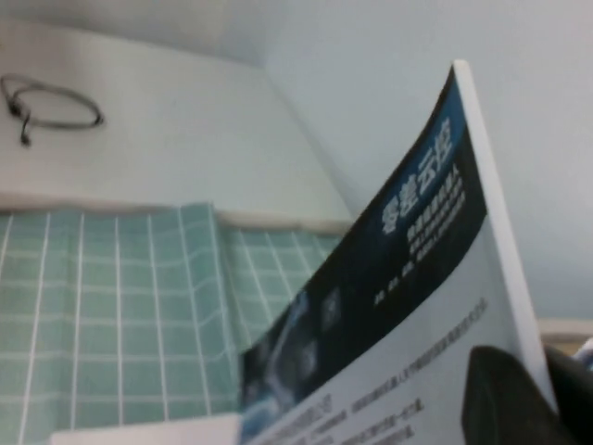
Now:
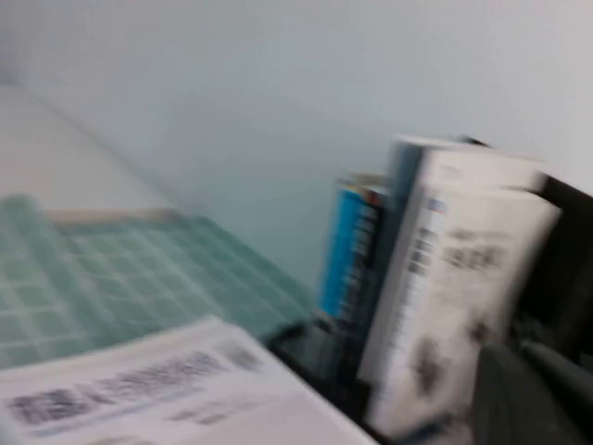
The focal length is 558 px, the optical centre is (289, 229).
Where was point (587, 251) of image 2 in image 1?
out of view
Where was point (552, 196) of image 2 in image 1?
out of view
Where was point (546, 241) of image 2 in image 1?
out of view
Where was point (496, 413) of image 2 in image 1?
on the gripper
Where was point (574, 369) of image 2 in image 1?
on the gripper
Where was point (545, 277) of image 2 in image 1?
out of view
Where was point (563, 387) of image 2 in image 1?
on the gripper
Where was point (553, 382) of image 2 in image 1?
on the gripper
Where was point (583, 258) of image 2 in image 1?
out of view
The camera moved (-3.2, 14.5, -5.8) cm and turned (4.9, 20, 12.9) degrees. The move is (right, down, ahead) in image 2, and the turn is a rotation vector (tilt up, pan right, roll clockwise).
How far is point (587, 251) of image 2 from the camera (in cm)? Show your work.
In image 1: out of view, so can't triangulate
Depth by eye ≈ 43.9 cm
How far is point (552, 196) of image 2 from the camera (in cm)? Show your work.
In image 1: out of view, so can't triangulate
Depth by eye ≈ 45.0 cm
